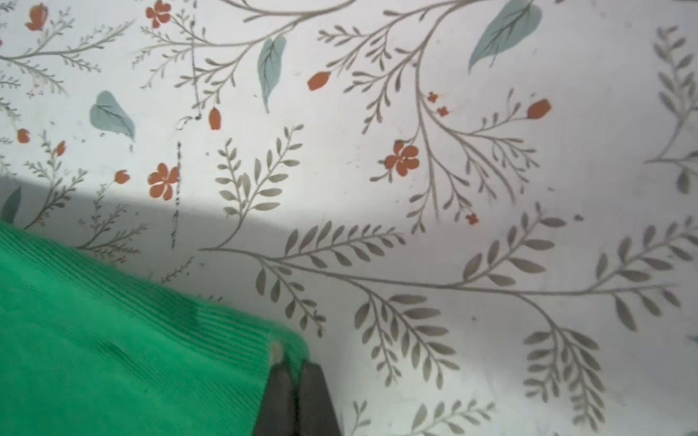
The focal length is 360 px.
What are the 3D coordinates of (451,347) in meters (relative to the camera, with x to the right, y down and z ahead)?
(0.035, 0.043, 0.139)

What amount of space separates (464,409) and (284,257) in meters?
0.08

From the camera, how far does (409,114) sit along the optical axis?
0.14 metres

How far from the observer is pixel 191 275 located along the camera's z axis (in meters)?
0.15

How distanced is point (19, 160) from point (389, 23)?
0.655ft

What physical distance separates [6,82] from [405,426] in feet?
0.84

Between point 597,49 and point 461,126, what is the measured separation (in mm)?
53

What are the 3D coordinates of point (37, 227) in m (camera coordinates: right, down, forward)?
(-0.159, 0.005, 0.161)

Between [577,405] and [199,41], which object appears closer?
[577,405]

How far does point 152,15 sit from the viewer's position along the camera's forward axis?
0.524 ft

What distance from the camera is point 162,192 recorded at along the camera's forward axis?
15.5cm

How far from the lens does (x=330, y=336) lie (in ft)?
0.47

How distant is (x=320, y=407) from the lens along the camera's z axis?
0.261ft

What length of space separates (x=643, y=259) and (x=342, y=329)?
104 mm

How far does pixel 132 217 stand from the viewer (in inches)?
6.13

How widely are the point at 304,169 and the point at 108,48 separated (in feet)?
0.40

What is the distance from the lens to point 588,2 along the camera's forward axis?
0.457ft

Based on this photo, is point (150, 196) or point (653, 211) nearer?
point (653, 211)

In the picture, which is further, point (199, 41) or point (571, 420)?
point (199, 41)

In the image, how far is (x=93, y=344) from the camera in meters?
0.15

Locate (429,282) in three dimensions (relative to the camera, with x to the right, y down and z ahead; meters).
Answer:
(0.029, 0.022, 0.141)
